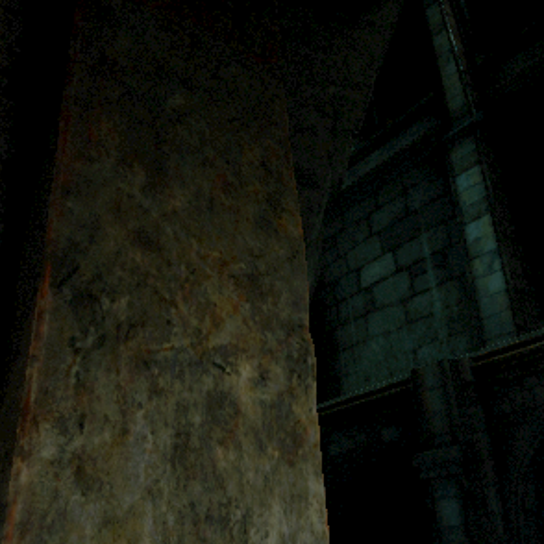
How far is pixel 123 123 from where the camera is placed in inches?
47.4

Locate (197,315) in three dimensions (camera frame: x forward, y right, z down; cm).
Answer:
(113, -14, 8)

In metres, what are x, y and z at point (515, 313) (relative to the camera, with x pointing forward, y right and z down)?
(9.77, 3.91, 0.68)

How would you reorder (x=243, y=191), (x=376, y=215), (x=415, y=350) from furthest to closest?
(x=376, y=215) → (x=415, y=350) → (x=243, y=191)

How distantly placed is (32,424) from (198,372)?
314mm

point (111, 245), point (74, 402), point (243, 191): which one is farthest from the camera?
point (243, 191)

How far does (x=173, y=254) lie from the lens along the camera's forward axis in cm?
115

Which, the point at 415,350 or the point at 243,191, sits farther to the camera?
the point at 415,350

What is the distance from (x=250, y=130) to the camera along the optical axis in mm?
1459

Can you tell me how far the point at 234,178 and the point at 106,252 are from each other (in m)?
0.40

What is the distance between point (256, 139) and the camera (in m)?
1.46

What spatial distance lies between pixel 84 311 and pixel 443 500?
7590 mm

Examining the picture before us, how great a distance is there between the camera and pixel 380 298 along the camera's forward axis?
44.1 ft

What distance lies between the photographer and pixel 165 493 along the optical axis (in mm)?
950

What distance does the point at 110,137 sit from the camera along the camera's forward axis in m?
1.17

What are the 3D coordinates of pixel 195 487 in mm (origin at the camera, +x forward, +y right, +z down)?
(988, -130, 363)

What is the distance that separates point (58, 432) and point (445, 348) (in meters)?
11.6

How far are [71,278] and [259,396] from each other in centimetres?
42

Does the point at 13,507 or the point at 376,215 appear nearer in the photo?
the point at 13,507

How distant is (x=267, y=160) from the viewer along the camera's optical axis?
1453 millimetres

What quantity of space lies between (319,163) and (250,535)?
2540 millimetres

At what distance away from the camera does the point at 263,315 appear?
1.24 meters
